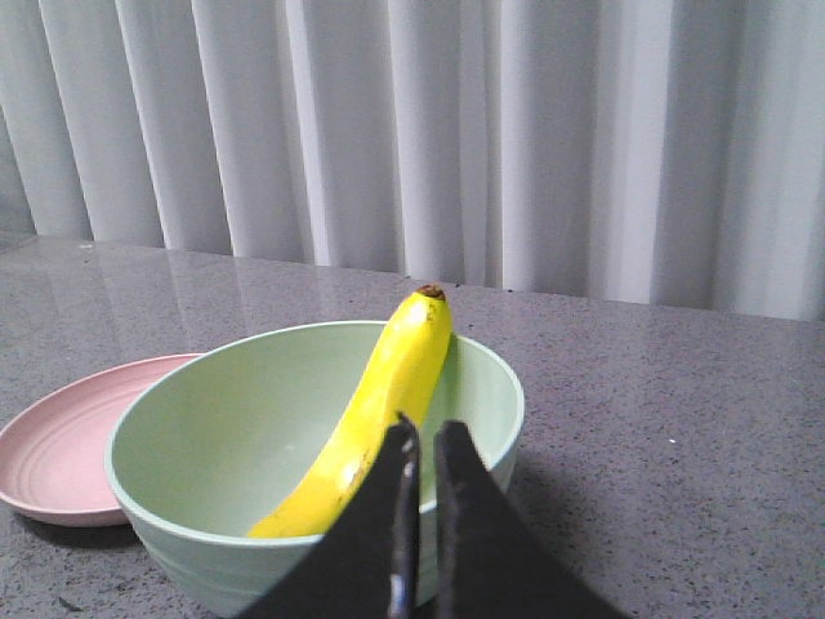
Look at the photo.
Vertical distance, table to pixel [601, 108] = 0.194 meters
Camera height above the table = 0.253 meters
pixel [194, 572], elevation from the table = 0.076 meters
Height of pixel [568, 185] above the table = 0.117 meters
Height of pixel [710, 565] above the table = 0.000 meters
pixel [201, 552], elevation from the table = 0.088 meters
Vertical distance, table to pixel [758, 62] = 0.229 meters
